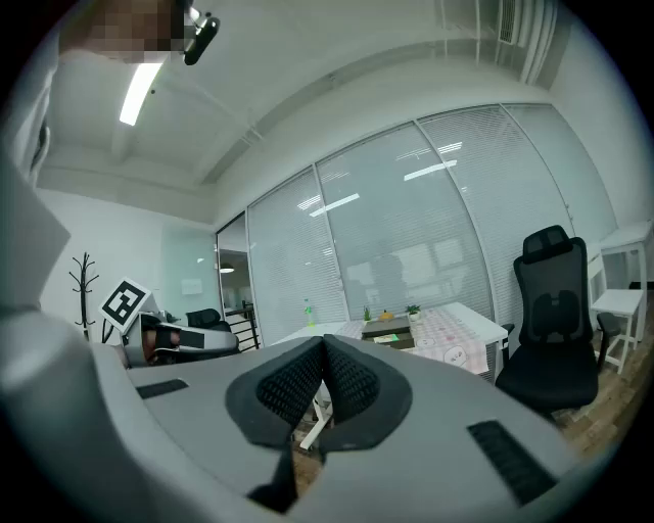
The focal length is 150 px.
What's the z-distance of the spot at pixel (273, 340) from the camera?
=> 4.9 feet.
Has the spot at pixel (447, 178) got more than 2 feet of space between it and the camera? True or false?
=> True.
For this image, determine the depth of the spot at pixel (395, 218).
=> 3.6 feet.
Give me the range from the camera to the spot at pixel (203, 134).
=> 5.1 feet.
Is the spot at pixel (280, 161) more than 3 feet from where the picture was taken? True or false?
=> True.
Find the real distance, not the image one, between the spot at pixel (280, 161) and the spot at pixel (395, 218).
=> 5.1 feet.
